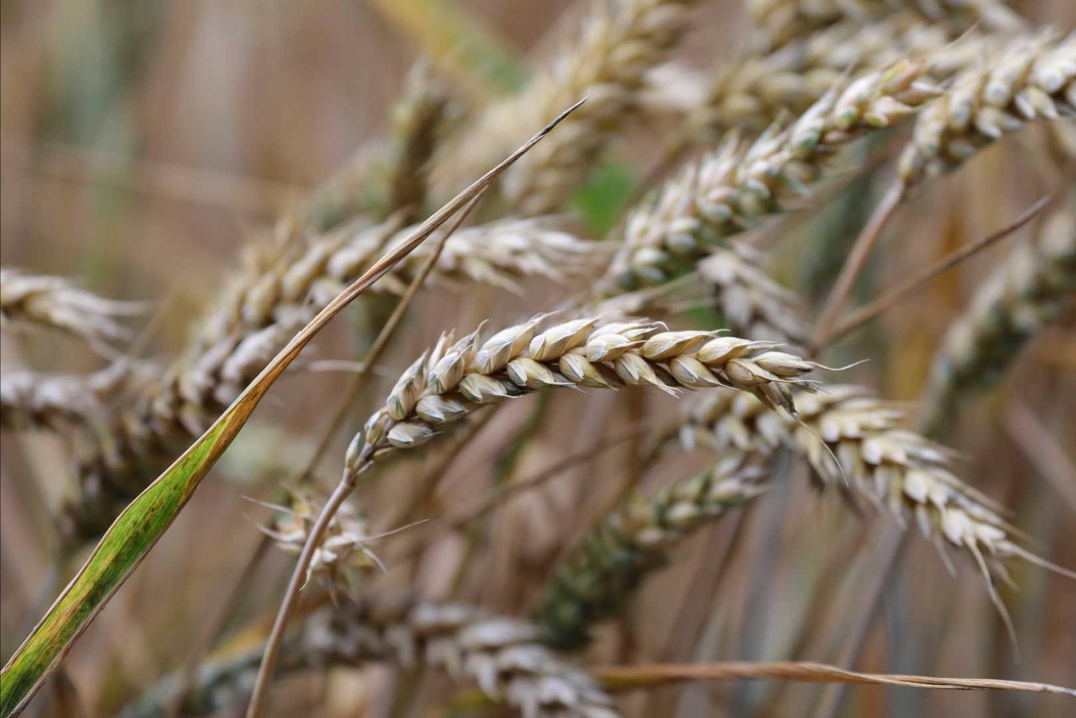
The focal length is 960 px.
Operator: Would you say the wheat stalk seen at column 637, row 547 is wider than 1 inch?
Robot: no
Operator: Of the wheat husk seen at column 557, row 368 and the wheat stalk seen at column 637, row 547, which is a longer way from the camera? Answer in a sentence.
Robot: That's the wheat stalk.
